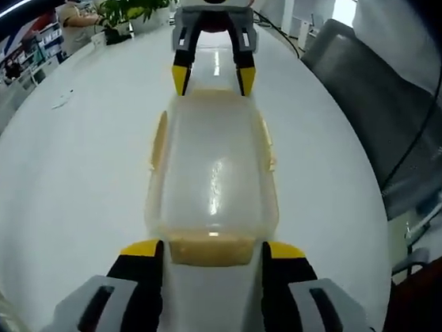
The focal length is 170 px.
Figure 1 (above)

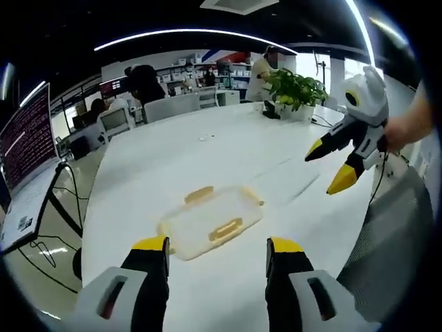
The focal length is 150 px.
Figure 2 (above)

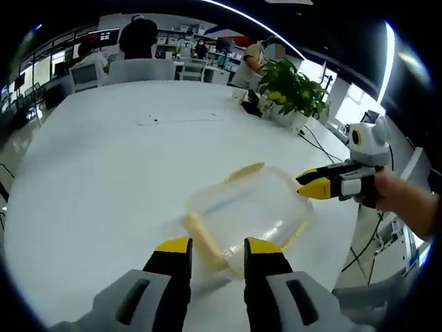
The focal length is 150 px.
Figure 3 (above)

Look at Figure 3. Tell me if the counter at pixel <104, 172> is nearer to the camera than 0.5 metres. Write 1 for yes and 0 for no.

1

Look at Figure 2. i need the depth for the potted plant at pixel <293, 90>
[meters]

0.662

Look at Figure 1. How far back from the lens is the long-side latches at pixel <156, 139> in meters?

0.169

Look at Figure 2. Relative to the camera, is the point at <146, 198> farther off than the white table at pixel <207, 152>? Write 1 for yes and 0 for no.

0

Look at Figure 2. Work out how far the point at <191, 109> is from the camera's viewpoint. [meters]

1.127

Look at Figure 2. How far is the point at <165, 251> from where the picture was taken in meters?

0.084

